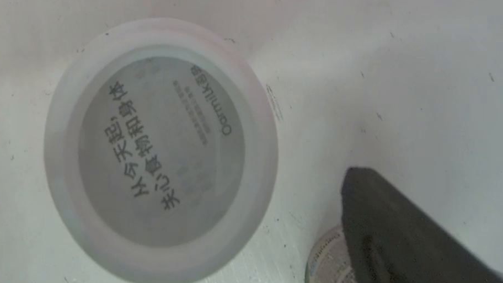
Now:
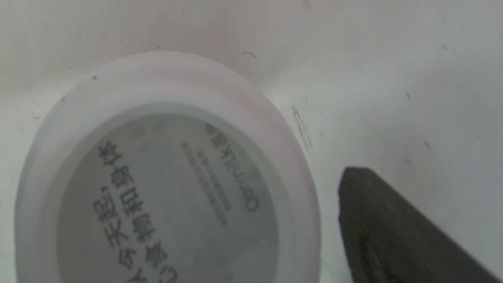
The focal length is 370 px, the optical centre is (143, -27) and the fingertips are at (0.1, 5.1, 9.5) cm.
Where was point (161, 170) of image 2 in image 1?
[157, 102]
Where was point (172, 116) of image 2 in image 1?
[167, 59]
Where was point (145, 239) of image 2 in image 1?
[144, 154]
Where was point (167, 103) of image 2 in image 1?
[162, 46]
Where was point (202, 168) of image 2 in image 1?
[188, 100]
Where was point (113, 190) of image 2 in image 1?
[120, 118]
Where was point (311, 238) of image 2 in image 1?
[270, 160]
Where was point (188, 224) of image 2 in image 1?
[178, 142]
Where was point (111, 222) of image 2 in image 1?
[119, 143]
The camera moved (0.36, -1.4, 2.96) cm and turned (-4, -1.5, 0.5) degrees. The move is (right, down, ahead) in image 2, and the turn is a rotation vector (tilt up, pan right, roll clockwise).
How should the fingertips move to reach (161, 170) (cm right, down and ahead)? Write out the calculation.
Same point in image 1: (157, 102)
Lens distortion: small
Corrected for the turn = (157, 102) rotated by (4, 1.5, -0.5) degrees = (167, 74)
Parallax in y = 74 - 170 = -96 px
Pixels from centre = 74 - (-27) = 101 px
Depth = (focal length × move down - pixels from centre × move ahead) / parallax = (370 × (-1.4) - 101 × 2.96) / (-96) = (-518 - 298.96) / (-96) = -816.96 / (-96) = 8.5 cm
Right of the camera ≈ 0.4 cm
Down from the camera ≈ 4.2 cm
From the fingertips = (right, down, depth) - fingertips = (0.4, 4.2, 8.5) - (0.1, 5.1, 9.5) = (0.3, -0.9, -1.0) cm
Would closing now pinch that exact spot? maybe
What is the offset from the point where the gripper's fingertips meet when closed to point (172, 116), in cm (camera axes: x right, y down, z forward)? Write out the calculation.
Same point in image 1: (167, 59)
Lens distortion: small
Corrected for the turn = (167, 59) rotated by (4, 1.5, -0.5) degrees = (177, 32)
Parallax in y = 32 - 116 = -84 px
Pixels from centre = 32 - (-27) = 59 px
Depth = (focal length × move down - pixels from centre × move ahead) / parallax = (370 × (-1.4) - 59 × 2.96) / (-84) = (-518 - 174.64) / (-84) = -692.64 / (-84) = 8.2 cm
Right of the camera ≈ 0.6 cm
Down from the camera ≈ 3.0 cm
From the fingertips = (right, down, depth) - fingertips = (0.6, 3.0, 8.2) - (0.1, 5.1, 9.5) = (0.5, -2.1, -1.3) cm
Would closing now pinch that exact spot? no
